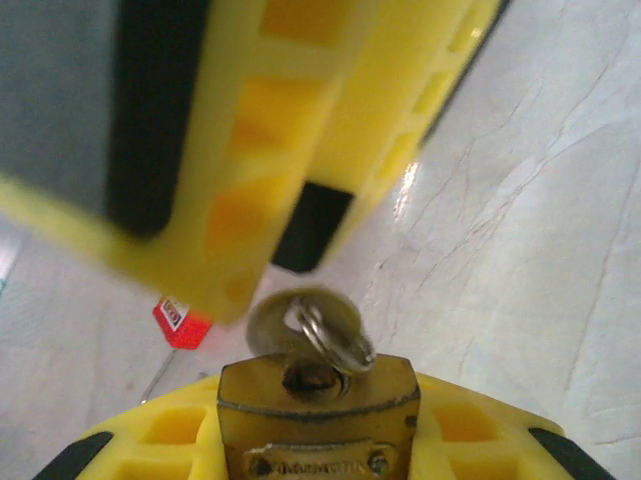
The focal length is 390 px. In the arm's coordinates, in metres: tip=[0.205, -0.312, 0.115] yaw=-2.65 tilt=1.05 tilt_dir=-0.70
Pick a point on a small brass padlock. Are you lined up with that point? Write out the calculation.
Small brass padlock: at (318, 415)
Spot straight below the gripper: (442, 412)
Gap right in the image: about 0.018 m (measured in the arm's xy plane; from this camera angle, the point appears left of the landing spot)
Gap up in the image: about -0.007 m
Image right, in the arm's axes = (cos(yaw), sin(yaw)) = (cos(-2.65), sin(-2.65)) = (-0.882, -0.472)
Image up, in the arm's axes = (-sin(yaw), cos(yaw)) = (0.472, -0.882)
Move = gap right * image right + gap up * image up = 0.018 * (-0.882, -0.472) + (-0.007) * (0.472, -0.882) = (-0.019, -0.002) m
Target = tip + move = (0.205, -0.312) + (-0.019, -0.002) = (0.186, -0.314) m
Distance to move = sqrt((-0.019)^2 + (-0.002)^2) = 0.019 m
Lined up (within 0.02 m)? 0.019 < 0.02, so yes
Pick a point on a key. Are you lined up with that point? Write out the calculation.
Key: at (300, 321)
Spot straight below the gripper: (442, 412)
Gap right in the image: about 0.015 m (measured in the arm's xy plane; from this camera angle, the point appears left of the landing spot)
Gap up in the image: about 0.008 m
Image right, in the arm's axes = (cos(yaw), sin(yaw)) = (cos(-2.65), sin(-2.65)) = (-0.882, -0.472)
Image up, in the arm's axes = (-sin(yaw), cos(yaw)) = (0.472, -0.882)
Move = gap right * image right + gap up * image up = 0.015 * (-0.882, -0.472) + 0.008 * (0.472, -0.882) = (-0.009, -0.014) m
Target = tip + move = (0.205, -0.312) + (-0.009, -0.014) = (0.196, -0.326) m
Distance to move = sqrt((-0.009)^2 + (-0.014)^2) = 0.017 m
Lined up (within 0.02 m)? 0.017 < 0.02, so yes
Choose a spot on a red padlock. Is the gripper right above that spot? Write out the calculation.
Red padlock: at (180, 320)
Spot straight below the gripper: (442, 412)
Gap right in the image: about -0.154 m
Gap up in the image: about 0.061 m
Image right, in the arm's axes = (cos(yaw), sin(yaw)) = (cos(-2.65), sin(-2.65)) = (-0.882, -0.472)
Image up, in the arm's axes = (-sin(yaw), cos(yaw)) = (0.472, -0.882)
Move = gap right * image right + gap up * image up = -0.154 * (-0.882, -0.472) + 0.061 * (0.472, -0.882) = (0.165, 0.019) m
Target = tip + move = (0.205, -0.312) + (0.165, 0.019) = (0.370, -0.293) m
Distance to move = sqrt(0.165^2 + 0.019^2) = 0.166 m
Lined up (within 0.02 m)? 0.166 >= 0.02, so no
